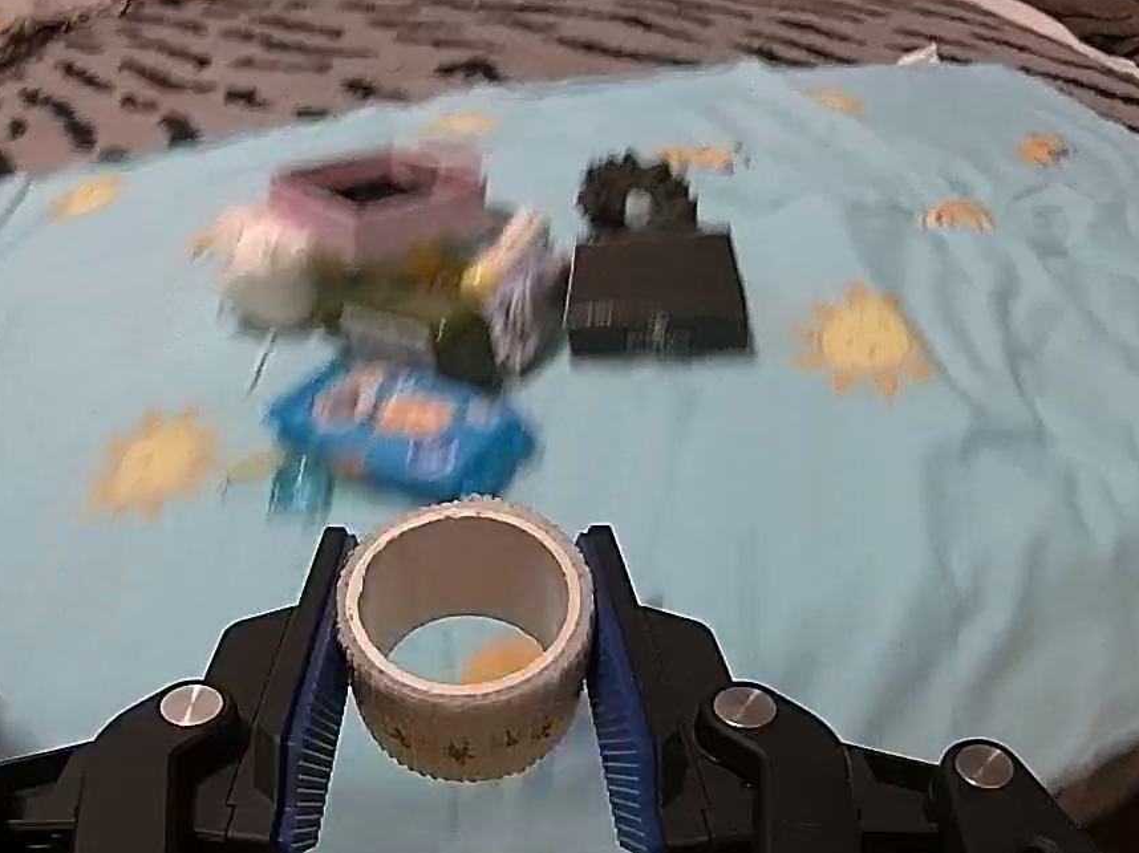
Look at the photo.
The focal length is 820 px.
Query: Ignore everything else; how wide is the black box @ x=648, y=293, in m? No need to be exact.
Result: 0.07 m
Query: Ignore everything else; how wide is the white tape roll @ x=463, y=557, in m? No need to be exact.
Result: 0.03 m
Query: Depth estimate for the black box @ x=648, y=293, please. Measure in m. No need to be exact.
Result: 0.31 m
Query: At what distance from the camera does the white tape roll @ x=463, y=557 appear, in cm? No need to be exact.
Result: 12 cm
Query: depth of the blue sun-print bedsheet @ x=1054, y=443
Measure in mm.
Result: 234 mm
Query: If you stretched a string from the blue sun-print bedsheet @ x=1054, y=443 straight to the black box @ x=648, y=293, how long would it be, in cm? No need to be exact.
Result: 17 cm
